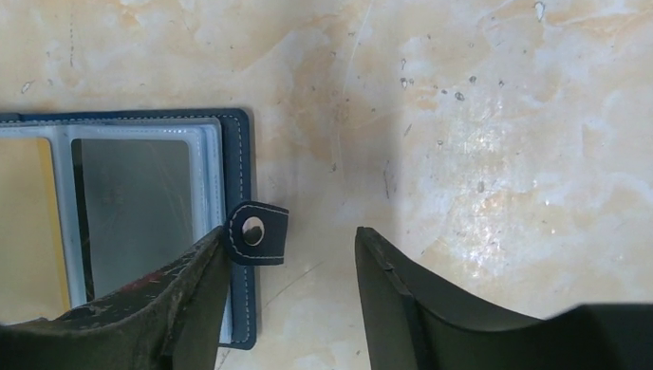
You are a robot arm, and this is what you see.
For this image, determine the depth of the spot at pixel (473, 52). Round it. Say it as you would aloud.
fifteen centimetres

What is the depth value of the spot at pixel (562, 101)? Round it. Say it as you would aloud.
fifteen centimetres

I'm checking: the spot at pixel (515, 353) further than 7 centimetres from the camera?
nope

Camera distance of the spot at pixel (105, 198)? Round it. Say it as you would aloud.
seventeen centimetres

